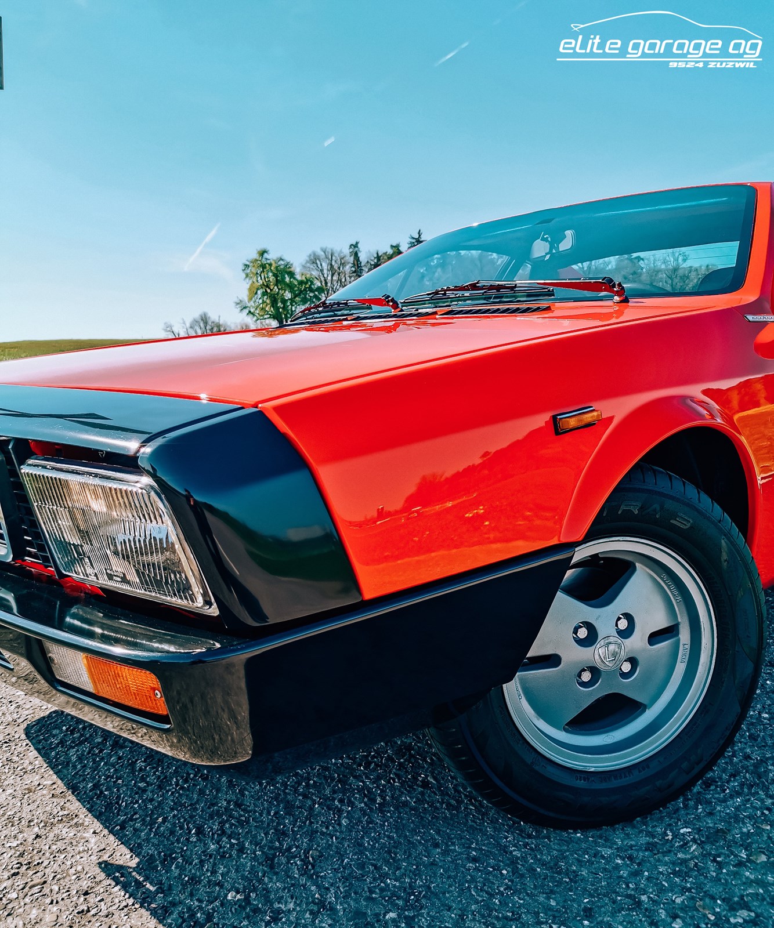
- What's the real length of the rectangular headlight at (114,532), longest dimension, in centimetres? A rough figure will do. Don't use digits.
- Thirty centimetres
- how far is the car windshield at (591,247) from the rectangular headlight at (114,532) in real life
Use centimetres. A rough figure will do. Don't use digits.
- One hundred twenty-six centimetres
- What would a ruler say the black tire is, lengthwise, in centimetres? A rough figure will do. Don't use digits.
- Fifty-five centimetres
